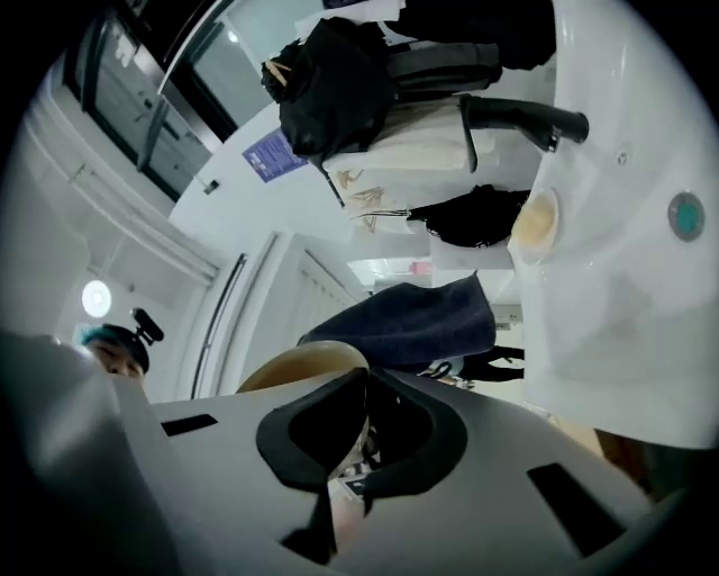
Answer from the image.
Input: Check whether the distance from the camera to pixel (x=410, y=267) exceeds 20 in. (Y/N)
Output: Y.
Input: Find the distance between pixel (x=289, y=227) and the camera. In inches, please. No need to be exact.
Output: Looks like 63 in.
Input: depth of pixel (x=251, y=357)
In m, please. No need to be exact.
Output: Somewhere near 1.23 m.
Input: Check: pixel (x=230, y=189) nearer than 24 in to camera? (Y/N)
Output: N.
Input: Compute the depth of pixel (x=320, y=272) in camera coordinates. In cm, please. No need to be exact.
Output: The depth is 225 cm.
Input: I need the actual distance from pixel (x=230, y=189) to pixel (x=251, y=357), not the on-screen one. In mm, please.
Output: Straight line: 1494 mm.
